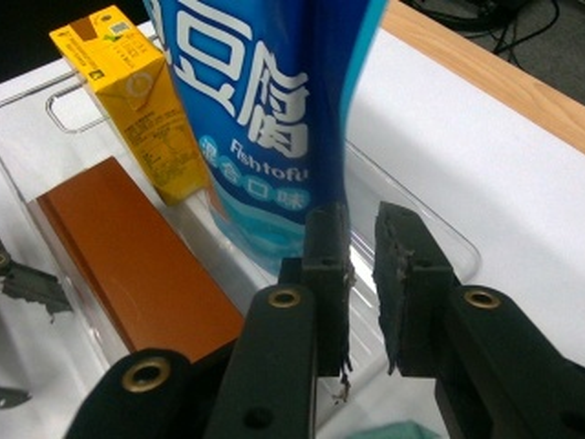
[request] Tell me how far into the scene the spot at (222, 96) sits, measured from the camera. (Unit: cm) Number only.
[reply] 15.7
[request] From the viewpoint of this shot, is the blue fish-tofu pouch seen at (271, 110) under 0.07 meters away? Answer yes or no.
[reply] No
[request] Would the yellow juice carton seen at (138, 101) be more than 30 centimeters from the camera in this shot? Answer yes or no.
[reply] No
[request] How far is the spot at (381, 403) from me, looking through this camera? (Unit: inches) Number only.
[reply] 8.6
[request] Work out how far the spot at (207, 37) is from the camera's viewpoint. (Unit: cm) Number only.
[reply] 14.3
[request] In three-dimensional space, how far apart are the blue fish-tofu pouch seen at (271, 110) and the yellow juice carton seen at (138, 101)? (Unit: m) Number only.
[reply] 0.118
